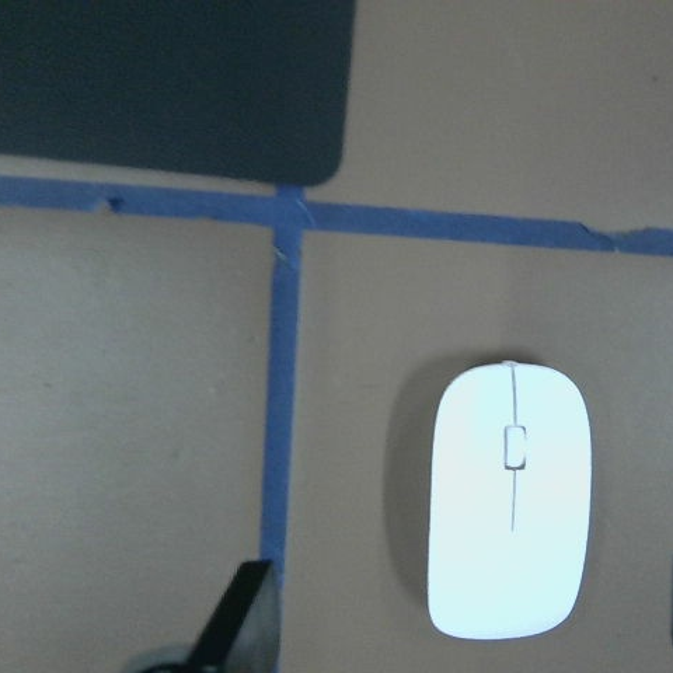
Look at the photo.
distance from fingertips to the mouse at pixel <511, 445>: 7.2 cm
